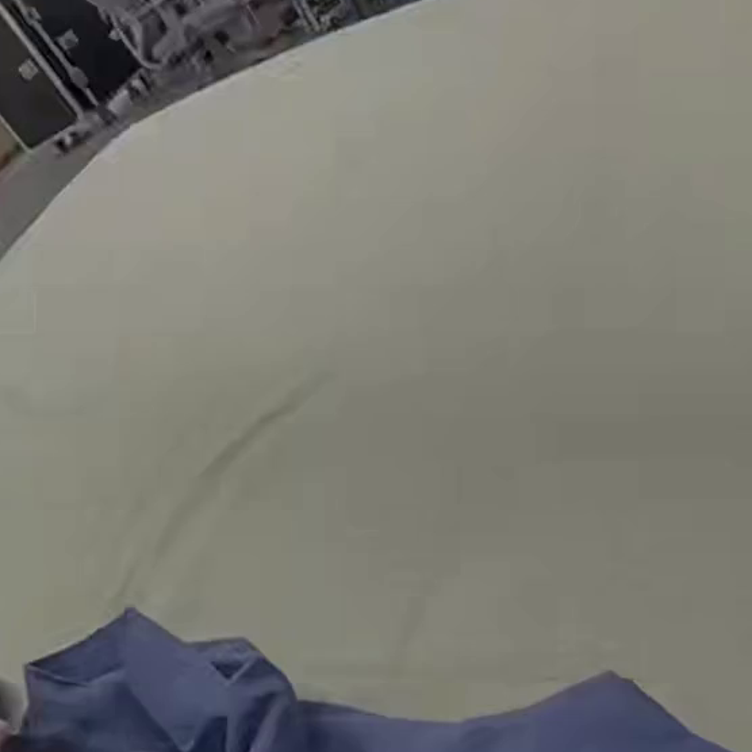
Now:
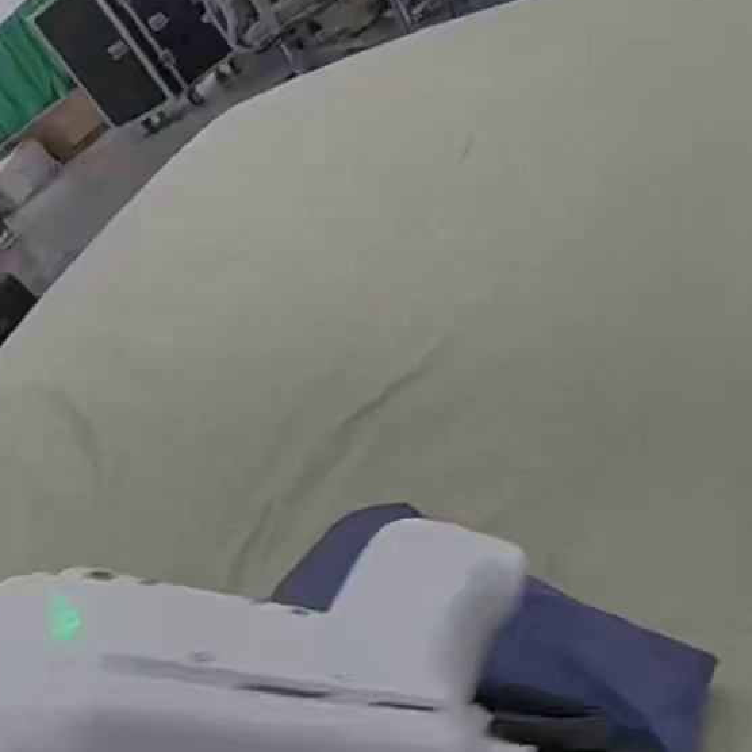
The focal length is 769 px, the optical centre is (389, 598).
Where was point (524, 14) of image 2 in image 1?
[429, 13]
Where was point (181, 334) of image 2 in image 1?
[68, 366]
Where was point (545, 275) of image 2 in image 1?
[428, 286]
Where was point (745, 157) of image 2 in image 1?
[640, 148]
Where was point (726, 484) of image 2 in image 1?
[617, 508]
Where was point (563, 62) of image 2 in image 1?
[456, 62]
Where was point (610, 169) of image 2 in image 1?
[499, 169]
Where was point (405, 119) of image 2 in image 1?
[296, 129]
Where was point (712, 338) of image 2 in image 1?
[601, 345]
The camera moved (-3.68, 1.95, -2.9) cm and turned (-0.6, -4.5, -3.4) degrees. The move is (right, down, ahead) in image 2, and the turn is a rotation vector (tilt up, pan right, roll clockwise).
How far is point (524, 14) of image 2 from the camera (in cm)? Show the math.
Match in image 1: (429, 13)
Lens distortion: too large to triangulate
Depth by eye ≈ 102.7 cm
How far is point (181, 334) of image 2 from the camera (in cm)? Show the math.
Match in image 1: (68, 366)
Lens distortion: too large to triangulate
Depth by eye ≈ 80.5 cm
